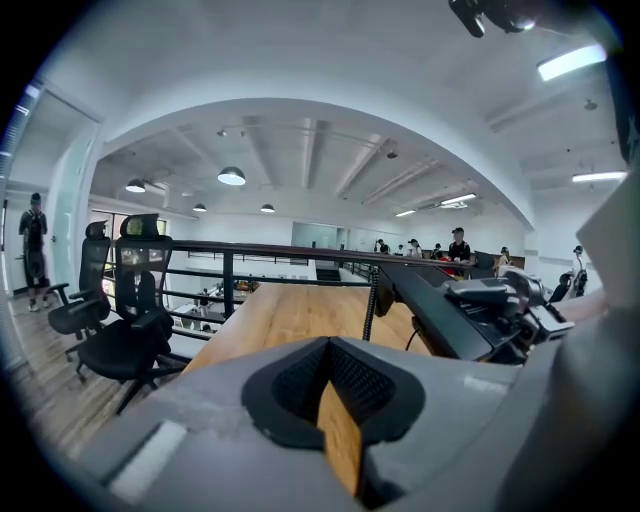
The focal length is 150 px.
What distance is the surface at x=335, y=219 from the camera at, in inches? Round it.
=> It's 232 inches away.
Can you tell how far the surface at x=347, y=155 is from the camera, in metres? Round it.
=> It's 3.44 metres away.
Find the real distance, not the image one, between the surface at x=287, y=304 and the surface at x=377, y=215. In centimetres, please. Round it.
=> Around 616 centimetres, point to point.
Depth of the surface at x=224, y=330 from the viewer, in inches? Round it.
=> It's roughly 15 inches from the lens.
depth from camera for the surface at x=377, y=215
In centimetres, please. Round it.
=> The surface at x=377, y=215 sits about 592 centimetres away.
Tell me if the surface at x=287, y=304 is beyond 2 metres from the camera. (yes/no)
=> no
